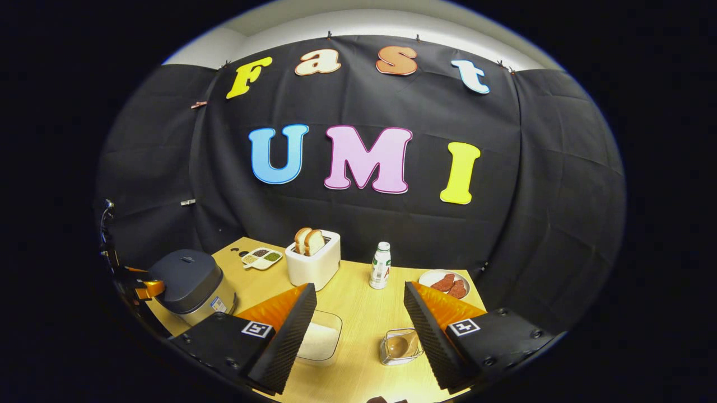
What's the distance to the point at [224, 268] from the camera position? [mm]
566 mm.

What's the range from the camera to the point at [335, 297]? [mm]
519 mm.

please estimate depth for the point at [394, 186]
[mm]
739 mm.

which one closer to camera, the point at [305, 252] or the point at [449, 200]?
The point at [305, 252].

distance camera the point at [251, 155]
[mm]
754 mm.

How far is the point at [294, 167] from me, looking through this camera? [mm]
759 mm.

